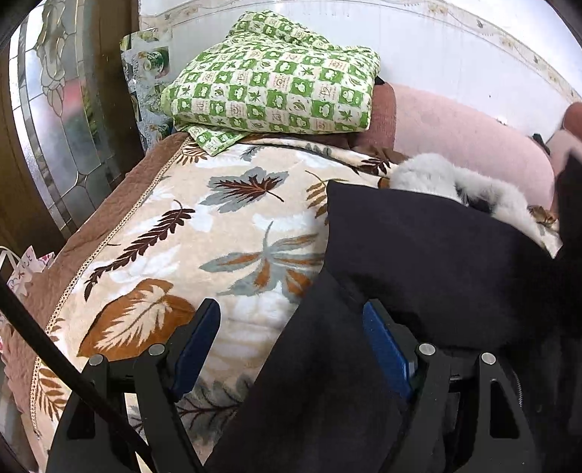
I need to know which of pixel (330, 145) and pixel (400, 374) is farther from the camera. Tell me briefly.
The farther one is pixel (330, 145).
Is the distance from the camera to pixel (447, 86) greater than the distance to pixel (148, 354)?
Yes
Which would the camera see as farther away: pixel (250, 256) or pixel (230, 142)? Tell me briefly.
Pixel (230, 142), it's more distant.
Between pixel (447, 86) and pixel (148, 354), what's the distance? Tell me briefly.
Roughly 93.9 cm in a straight line.
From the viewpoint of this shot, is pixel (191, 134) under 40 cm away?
No
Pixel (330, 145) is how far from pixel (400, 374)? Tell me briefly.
Roughly 50.9 cm in a straight line.
